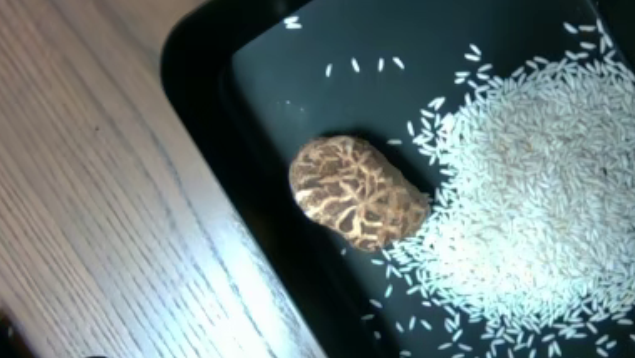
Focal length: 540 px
Q1. Estimate how far the spot at pixel [589, 9] lies from the spot at pixel [152, 164] in the physical scene.
(A) 0.157 m
(B) 0.309 m
(C) 0.220 m
A1. (C)

Q2. The spot at pixel [221, 311] nearer to the lens than the spot at pixel [589, 9]?
(A) No
(B) Yes
A2. (A)

Q3. farther from camera: the spot at pixel [152, 164] than the spot at pixel [448, 40]?
(A) Yes
(B) No
A3. (A)

Q4. Is the spot at pixel [72, 328] more in the foreground than the spot at pixel [331, 49]?
(A) No
(B) Yes
A4. (A)

Q5. If I'm looking through this camera, how far away is the spot at pixel [398, 4]?
(A) 0.248 m
(B) 0.540 m
(C) 0.366 m
A5. (A)

